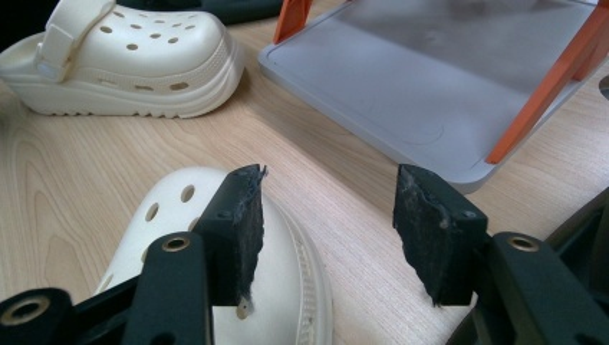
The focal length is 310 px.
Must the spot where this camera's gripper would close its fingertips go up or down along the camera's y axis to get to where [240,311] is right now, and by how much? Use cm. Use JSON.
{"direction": "down", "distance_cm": 4.5}

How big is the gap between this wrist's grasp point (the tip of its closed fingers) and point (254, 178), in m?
0.031

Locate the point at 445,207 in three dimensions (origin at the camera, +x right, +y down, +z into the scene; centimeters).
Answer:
(3.4, 0.9, 7.5)

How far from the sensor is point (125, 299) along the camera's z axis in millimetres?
65

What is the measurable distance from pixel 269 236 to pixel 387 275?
7.9cm

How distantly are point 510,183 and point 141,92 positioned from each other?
0.300 metres

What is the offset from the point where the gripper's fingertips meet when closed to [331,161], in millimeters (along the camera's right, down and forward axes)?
(12, -14, 122)

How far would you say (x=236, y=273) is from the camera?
0.074 metres

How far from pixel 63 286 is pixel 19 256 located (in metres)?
0.055

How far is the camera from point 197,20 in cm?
26.4

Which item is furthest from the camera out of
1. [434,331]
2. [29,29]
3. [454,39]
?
[29,29]

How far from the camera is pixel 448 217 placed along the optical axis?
72 millimetres

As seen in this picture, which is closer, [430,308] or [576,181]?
[430,308]

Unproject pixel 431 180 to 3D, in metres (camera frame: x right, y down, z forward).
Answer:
(0.037, 0.002, 0.090)

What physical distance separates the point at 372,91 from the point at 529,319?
0.754 feet

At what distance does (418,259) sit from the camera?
87 millimetres

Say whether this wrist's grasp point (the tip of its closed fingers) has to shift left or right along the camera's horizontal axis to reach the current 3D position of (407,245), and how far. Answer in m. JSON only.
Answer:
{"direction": "right", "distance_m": 0.022}

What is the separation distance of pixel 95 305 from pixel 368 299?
0.463 ft

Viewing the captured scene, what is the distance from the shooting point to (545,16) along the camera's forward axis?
0.286 m

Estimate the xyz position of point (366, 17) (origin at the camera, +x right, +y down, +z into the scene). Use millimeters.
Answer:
(68, -166, 335)

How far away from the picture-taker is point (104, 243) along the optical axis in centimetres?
22.2

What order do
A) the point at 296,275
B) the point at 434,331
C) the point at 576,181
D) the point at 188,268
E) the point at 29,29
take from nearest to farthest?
the point at 188,268, the point at 296,275, the point at 434,331, the point at 576,181, the point at 29,29

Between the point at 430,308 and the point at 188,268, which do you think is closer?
the point at 188,268

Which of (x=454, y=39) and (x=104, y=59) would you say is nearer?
(x=104, y=59)

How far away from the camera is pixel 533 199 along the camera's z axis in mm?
191

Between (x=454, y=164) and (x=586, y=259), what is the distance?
8.2cm

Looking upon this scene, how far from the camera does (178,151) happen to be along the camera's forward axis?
0.267 metres
